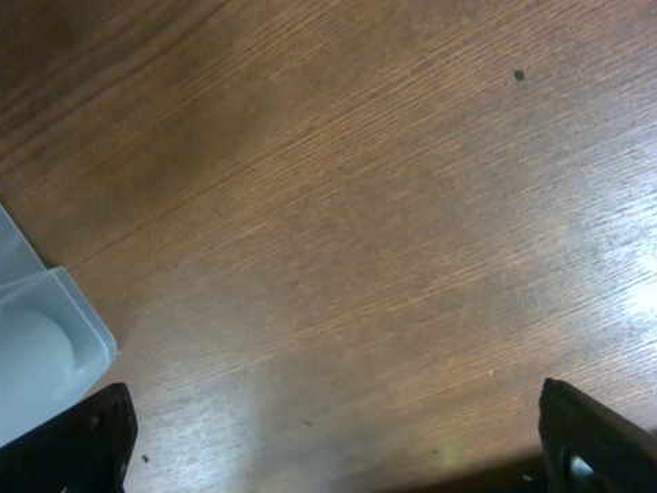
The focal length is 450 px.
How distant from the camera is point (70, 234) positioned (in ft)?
0.904

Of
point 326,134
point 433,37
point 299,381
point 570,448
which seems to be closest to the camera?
point 570,448

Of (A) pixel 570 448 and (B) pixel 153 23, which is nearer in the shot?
(A) pixel 570 448

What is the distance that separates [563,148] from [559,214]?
3.3cm

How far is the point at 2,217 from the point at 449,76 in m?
0.279

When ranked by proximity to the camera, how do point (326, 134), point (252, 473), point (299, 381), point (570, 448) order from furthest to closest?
point (252, 473) → point (299, 381) → point (326, 134) → point (570, 448)

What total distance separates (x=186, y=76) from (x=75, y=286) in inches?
6.16

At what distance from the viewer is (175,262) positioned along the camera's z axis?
0.881ft

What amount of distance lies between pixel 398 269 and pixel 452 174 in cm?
5.8

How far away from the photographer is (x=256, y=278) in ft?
0.862

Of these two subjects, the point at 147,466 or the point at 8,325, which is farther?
the point at 147,466

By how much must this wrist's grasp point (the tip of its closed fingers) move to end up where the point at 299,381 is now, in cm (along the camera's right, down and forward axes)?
(-1.8, 5.0, 18.5)

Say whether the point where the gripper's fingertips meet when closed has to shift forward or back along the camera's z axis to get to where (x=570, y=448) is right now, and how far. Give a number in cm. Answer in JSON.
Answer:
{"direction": "back", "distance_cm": 1.7}

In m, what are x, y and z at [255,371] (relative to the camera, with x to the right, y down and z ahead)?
(-0.047, 0.080, 0.283)

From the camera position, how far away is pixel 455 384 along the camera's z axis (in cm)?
26.2

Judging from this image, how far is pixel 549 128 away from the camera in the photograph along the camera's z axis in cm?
21.1

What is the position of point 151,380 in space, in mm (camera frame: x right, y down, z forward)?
(-120, 91, 301)

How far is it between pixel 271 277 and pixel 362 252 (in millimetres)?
56

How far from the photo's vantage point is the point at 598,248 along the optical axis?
22.4 cm

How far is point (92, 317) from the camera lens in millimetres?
290

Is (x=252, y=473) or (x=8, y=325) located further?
(x=252, y=473)

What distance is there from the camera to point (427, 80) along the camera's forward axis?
214mm

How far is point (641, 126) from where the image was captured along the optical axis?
204mm

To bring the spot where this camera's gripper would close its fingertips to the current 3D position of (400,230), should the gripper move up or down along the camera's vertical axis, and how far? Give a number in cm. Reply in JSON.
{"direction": "up", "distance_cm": 4.3}

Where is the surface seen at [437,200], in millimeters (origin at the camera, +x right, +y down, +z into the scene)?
(56, -24, 231)

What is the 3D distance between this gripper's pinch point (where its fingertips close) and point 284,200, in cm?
16.3

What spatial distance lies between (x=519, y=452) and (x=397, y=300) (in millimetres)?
123
